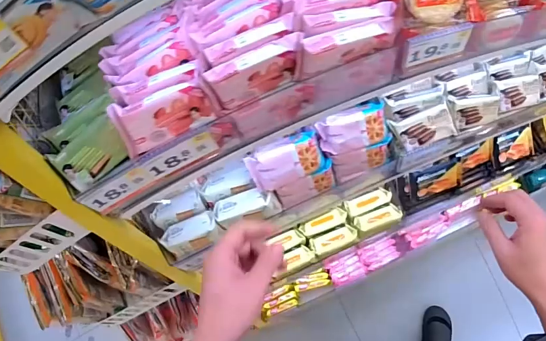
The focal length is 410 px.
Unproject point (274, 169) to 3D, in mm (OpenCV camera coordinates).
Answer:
(2, -1, 619)

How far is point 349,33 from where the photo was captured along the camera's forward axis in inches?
15.97

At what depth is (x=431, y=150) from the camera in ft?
2.213

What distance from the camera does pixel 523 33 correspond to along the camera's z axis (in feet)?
1.627

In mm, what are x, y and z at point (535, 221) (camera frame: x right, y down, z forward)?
(293, 46, 384)

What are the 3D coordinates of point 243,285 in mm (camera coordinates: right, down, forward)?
(-32, 117, 406)

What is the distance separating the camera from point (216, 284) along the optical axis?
40.8 cm

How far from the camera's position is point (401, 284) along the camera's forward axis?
1.492m

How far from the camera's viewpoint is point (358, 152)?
0.643 meters

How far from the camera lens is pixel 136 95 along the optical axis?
1.456 ft

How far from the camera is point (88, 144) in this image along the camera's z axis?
17.97 inches

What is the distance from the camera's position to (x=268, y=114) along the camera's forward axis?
485mm

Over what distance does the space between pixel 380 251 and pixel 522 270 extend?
0.731 metres
